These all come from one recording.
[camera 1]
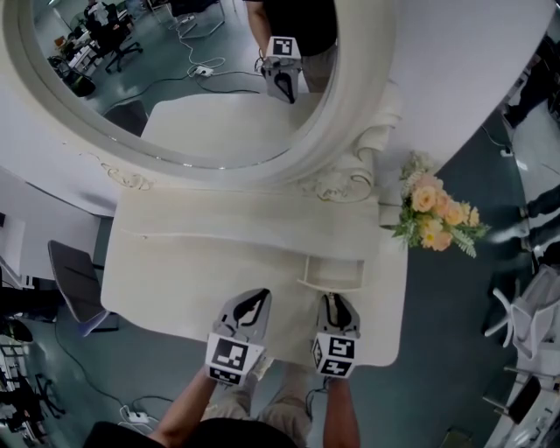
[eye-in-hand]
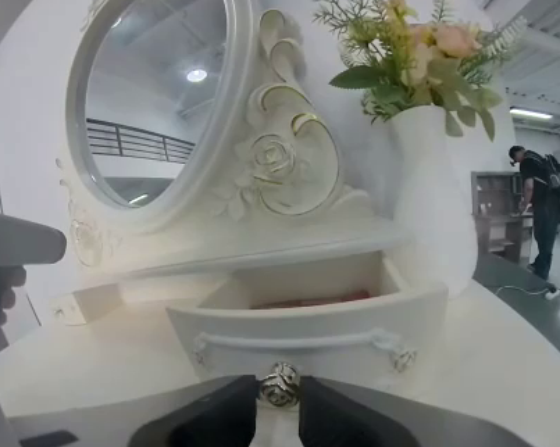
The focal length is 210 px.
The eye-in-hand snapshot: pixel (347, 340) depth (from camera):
9.3 centimetres
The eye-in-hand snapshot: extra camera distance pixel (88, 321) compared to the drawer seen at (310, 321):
22.4 centimetres
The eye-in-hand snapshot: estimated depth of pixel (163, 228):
34.5 centimetres
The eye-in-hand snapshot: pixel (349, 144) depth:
28.4 centimetres
